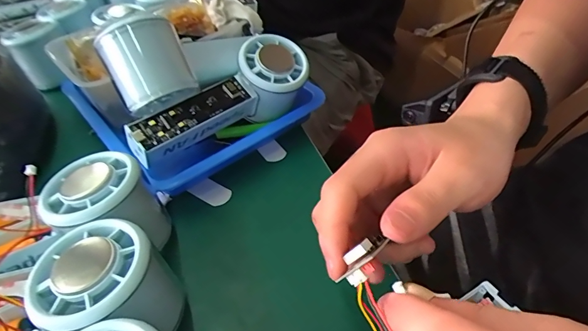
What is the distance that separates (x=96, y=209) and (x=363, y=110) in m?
0.79

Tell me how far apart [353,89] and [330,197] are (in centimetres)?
59.9

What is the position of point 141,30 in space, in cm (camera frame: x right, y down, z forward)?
(-10.7, -9.4, 26.8)

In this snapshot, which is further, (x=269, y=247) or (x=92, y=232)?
(x=269, y=247)

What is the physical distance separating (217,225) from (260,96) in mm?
109

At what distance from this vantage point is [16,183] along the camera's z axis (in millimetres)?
298

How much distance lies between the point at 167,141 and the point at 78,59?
13.6cm

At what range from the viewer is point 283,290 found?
0.799ft

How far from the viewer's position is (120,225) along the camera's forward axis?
19.9 cm

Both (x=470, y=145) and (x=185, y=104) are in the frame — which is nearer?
(x=470, y=145)

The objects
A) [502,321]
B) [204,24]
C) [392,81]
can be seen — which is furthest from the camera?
[392,81]

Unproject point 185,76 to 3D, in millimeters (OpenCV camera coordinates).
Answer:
(-97, -80, 345)

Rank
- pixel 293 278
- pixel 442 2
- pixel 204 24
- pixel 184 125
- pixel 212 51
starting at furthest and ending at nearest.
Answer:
1. pixel 442 2
2. pixel 204 24
3. pixel 212 51
4. pixel 184 125
5. pixel 293 278

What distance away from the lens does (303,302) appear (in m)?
0.24

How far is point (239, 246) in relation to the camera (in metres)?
0.27

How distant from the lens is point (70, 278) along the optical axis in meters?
0.17

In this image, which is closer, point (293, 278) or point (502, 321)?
point (502, 321)

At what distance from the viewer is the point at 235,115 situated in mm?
311

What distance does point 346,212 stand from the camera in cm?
18.1

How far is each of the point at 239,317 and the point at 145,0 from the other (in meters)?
0.39

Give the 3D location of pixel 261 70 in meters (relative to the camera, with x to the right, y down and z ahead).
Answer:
(-0.026, -0.075, 0.302)

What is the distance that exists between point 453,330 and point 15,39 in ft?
1.53

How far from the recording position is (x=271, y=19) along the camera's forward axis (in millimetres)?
639
